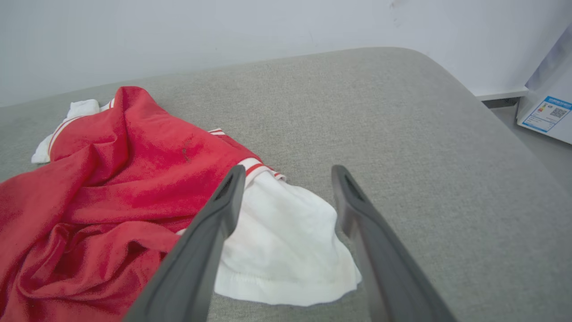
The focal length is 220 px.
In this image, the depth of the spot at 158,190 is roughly 6.8 inches.
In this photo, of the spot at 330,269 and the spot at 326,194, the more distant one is the spot at 326,194.
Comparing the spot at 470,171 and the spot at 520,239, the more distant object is the spot at 470,171.
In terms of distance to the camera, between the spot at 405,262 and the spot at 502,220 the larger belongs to the spot at 502,220.
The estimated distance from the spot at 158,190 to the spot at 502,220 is 11.3 inches.
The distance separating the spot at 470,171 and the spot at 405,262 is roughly 8.1 inches.
